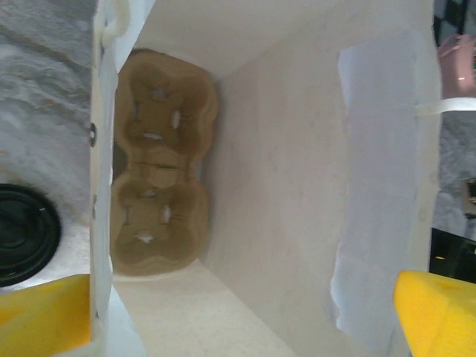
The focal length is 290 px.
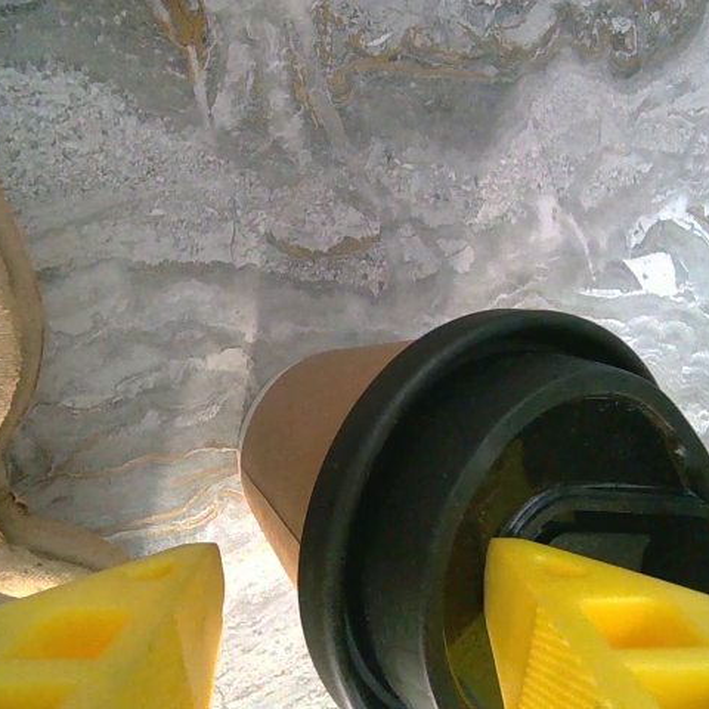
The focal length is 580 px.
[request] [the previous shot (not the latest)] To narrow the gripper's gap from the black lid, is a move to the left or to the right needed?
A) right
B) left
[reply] B
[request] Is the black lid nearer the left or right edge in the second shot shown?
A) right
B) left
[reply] A
